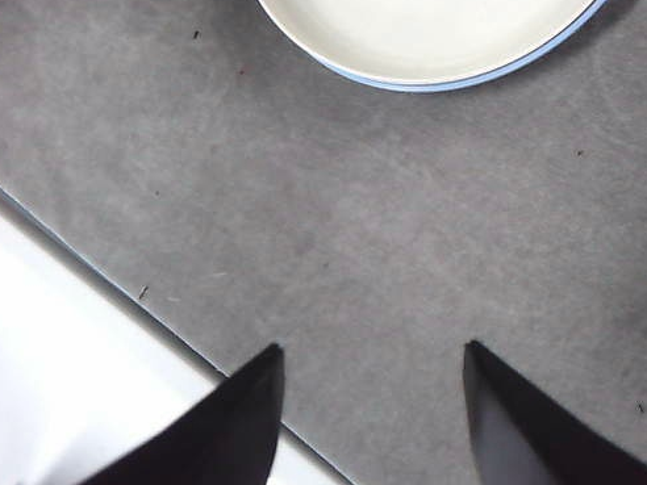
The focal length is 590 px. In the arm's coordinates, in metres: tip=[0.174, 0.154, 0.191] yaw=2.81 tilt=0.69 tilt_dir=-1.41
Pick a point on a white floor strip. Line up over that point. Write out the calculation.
White floor strip: pixel (45, 341)
Where the gripper would land: (502, 360)
Offset right in the image ~ -0.272 m
Offset up in the image ~ 0.007 m
Image right, in the arm's axes = (cos(yaw), sin(yaw)) = (cos(2.81), sin(2.81)) = (-0.946, 0.326)
Image up, in the arm's axes = (-sin(yaw), cos(yaw)) = (-0.326, -0.946)
Move = offset right * image right + offset up * image up = -0.272 * (-0.946, 0.326) + 0.007 * (-0.326, -0.946) = (0.255, -0.095) m
New position = tip + move = (0.174, 0.154) + (0.255, -0.095) = (0.429, 0.059) m
Distance to move = sqrt(0.255**2 + (-0.095)**2) = 0.272 m
Already lined up (within 0.02 m)? 0.272 >= 0.02, so no
